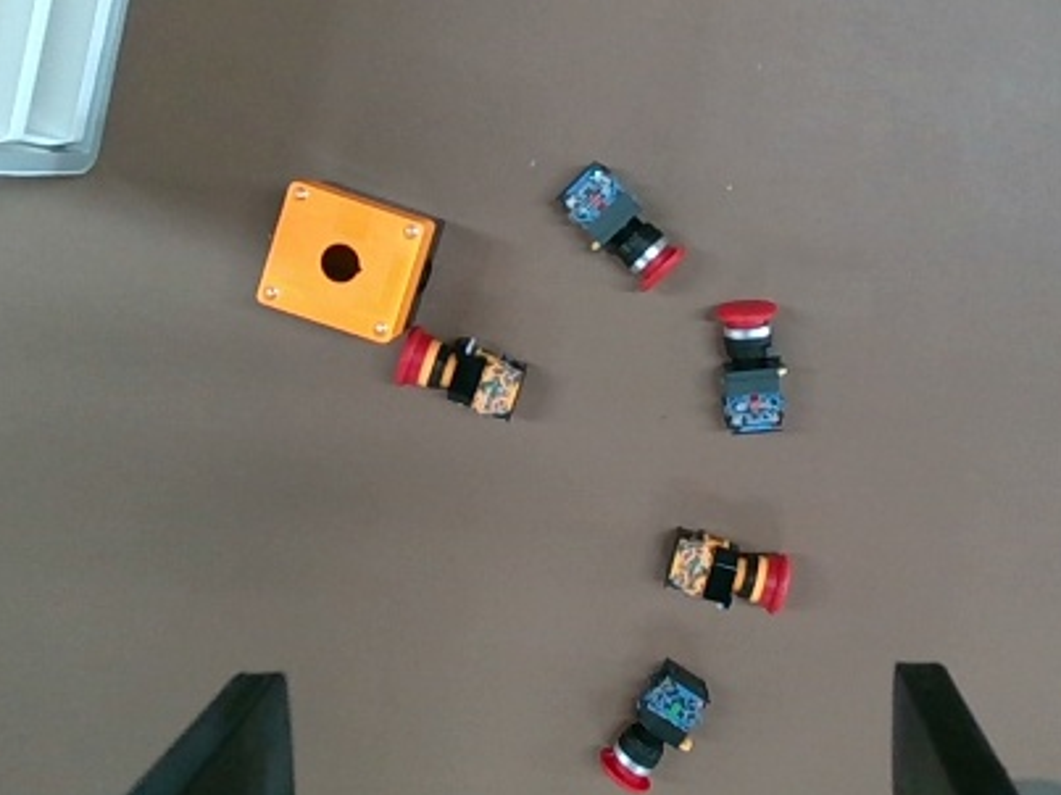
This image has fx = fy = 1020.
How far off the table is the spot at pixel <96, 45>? approx. 0.020 m
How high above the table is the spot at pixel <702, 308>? approx. 0.000 m
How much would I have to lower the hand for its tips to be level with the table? approx. 0.472 m
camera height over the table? approx. 0.627 m
